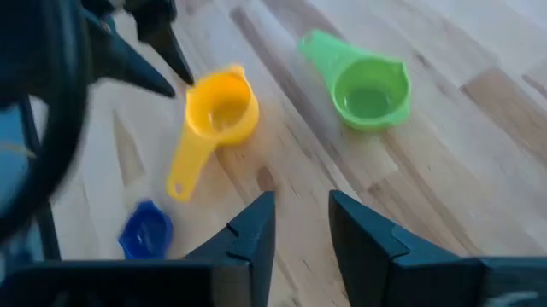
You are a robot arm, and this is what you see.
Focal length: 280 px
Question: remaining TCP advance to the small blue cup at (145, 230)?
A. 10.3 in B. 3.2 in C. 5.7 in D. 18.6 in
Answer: C

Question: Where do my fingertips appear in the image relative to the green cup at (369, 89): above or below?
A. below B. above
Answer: A

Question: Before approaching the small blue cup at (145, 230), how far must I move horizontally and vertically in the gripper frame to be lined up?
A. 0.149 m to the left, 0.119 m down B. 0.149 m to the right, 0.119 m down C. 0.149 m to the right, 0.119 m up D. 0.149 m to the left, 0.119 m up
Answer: A

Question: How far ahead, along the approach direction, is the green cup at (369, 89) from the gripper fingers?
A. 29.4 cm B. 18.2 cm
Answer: B

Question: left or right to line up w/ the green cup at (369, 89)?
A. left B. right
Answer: B

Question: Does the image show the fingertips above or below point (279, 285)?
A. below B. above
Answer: B

